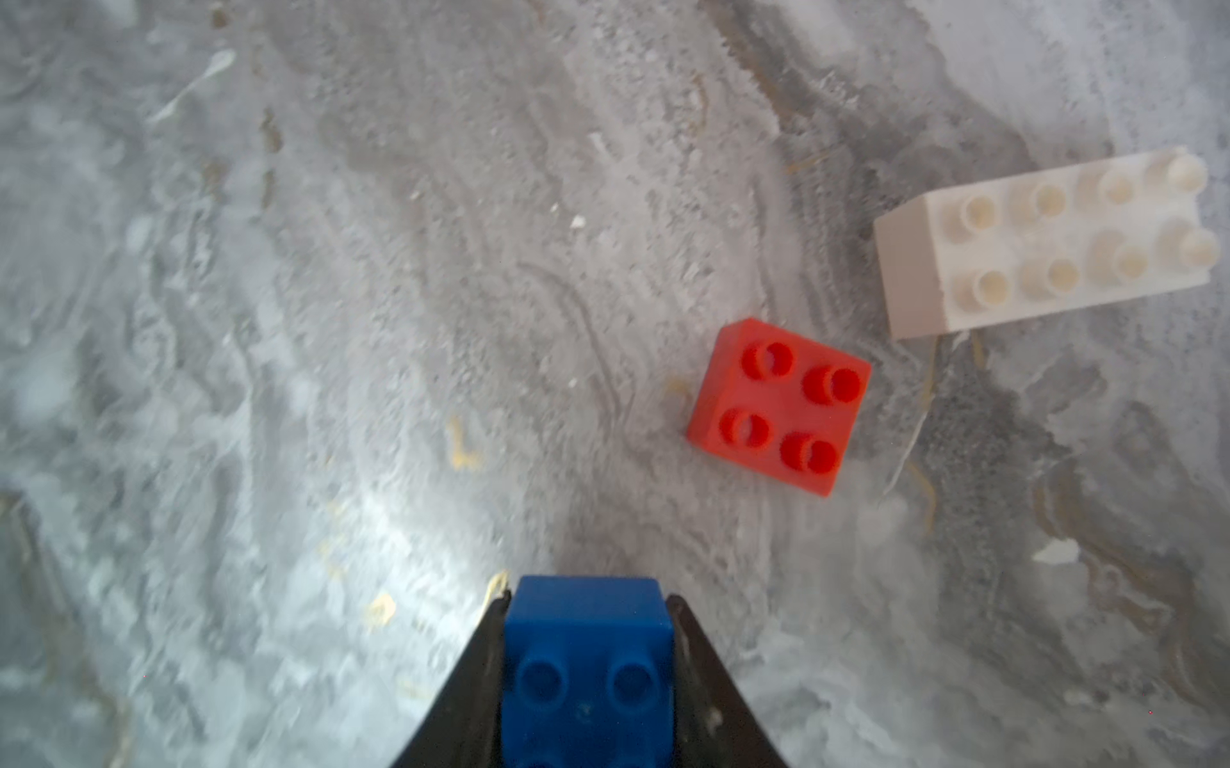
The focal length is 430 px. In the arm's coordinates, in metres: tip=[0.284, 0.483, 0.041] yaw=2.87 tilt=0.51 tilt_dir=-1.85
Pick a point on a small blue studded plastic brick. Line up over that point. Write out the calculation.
Small blue studded plastic brick: pixel (587, 672)
Going straight down, the gripper lands at: (593, 624)
Error right in the image ≈ -0.001 m
Error up in the image ≈ 0.001 m
Image right, in the arm's axes = (cos(yaw), sin(yaw)) = (cos(2.87), sin(2.87)) = (-0.963, 0.268)
Image up, in the arm's axes = (-sin(yaw), cos(yaw)) = (-0.268, -0.963)
Move = error right * image right + error up * image up = -0.001 * (-0.963, 0.268) + 0.001 * (-0.268, -0.963) = (0.001, -0.001) m
New position = tip + move = (0.284, 0.483) + (0.001, -0.001) = (0.285, 0.482) m
Length of the move = sqrt(0.001^2 + (-0.001)^2) = 0.001 m
Lined up already (within 0.02 m)? 0.001 < 0.02, so yes
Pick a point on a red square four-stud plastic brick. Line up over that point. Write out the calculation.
Red square four-stud plastic brick: pixel (778, 404)
Going straight down, the gripper lands at: (593, 624)
Error right in the image ≈ 0.043 m
Error up in the image ≈ 0.045 m
Image right, in the arm's axes = (cos(yaw), sin(yaw)) = (cos(2.87), sin(2.87)) = (-0.963, 0.268)
Image up, in the arm's axes = (-sin(yaw), cos(yaw)) = (-0.268, -0.963)
Move = error right * image right + error up * image up = 0.043 * (-0.963, 0.268) + 0.045 * (-0.268, -0.963) = (-0.053, -0.032) m
New position = tip + move = (0.284, 0.483) + (-0.053, -0.032) = (0.231, 0.451) m
Length of the move = sqrt((-0.053)^2 + (-0.032)^2) = 0.062 m
Lined up already (within 0.02 m)? 0.062 >= 0.02, so no
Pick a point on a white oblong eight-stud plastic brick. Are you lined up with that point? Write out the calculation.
White oblong eight-stud plastic brick: pixel (1045, 239)
Going straight down, the gripper lands at: (593, 624)
Error right in the image ≈ 0.103 m
Error up in the image ≈ 0.081 m
Image right, in the arm's axes = (cos(yaw), sin(yaw)) = (cos(2.87), sin(2.87)) = (-0.963, 0.268)
Image up, in the arm's axes = (-sin(yaw), cos(yaw)) = (-0.268, -0.963)
Move = error right * image right + error up * image up = 0.103 * (-0.963, 0.268) + 0.081 * (-0.268, -0.963) = (-0.121, -0.050) m
New position = tip + move = (0.284, 0.483) + (-0.121, -0.050) = (0.163, 0.433) m
Length of the move = sqrt((-0.121)^2 + (-0.050)^2) = 0.131 m
Lined up (within 0.02 m)? 0.131 >= 0.02, so no
